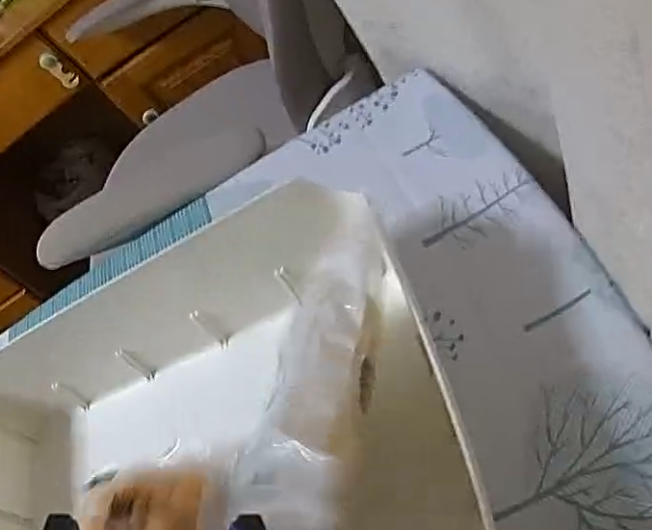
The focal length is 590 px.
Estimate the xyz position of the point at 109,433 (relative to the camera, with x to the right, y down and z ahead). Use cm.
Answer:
(-14.4, 11.2, 36.5)

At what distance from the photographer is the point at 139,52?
38.99 inches

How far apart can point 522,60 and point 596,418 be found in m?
0.20

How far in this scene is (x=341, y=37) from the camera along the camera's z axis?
54.7 cm

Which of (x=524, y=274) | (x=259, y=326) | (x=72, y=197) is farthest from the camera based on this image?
(x=72, y=197)

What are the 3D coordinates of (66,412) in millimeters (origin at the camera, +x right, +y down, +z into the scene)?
(-186, 106, 388)

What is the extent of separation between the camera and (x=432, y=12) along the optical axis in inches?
14.30

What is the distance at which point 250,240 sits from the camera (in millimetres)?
320

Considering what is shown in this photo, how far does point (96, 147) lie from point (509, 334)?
4.797 ft

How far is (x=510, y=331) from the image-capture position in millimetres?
297

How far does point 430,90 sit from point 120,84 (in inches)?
30.34

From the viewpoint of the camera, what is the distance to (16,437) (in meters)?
0.37

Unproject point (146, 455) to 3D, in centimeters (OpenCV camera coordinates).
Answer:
(-11.0, 11.9, 34.3)

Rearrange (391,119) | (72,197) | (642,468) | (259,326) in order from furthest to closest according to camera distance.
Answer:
(72,197)
(391,119)
(259,326)
(642,468)

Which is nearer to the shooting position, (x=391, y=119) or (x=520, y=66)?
(x=520, y=66)

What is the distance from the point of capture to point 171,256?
31.6 centimetres

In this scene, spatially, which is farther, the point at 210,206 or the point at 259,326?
the point at 210,206

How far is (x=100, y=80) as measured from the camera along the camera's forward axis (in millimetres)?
1004

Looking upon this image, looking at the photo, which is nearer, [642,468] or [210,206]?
[642,468]

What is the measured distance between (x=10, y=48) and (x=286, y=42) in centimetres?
66.7

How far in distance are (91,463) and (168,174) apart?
249 millimetres

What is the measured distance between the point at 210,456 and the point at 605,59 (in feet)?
0.94

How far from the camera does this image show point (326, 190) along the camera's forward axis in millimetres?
309
